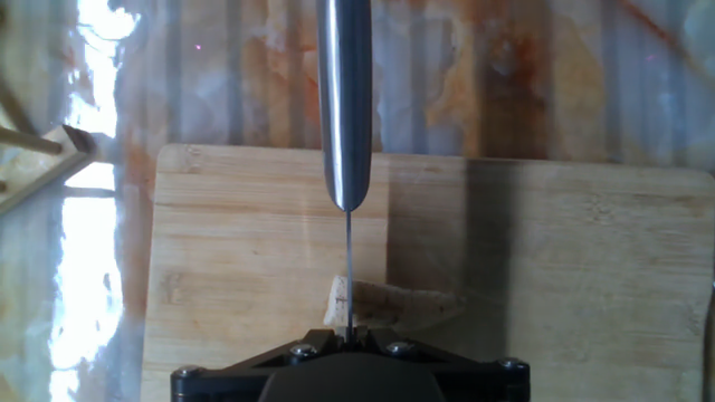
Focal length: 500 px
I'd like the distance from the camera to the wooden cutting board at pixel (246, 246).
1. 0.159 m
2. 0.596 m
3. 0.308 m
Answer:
3
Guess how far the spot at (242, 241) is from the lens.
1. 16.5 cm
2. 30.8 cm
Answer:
2
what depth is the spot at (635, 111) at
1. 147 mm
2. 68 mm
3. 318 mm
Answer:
3
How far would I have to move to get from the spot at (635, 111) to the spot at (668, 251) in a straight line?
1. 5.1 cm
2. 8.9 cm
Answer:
2
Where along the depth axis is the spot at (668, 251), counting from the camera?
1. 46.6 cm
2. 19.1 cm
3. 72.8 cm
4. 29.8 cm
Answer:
4
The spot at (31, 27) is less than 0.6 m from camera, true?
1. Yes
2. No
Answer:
1
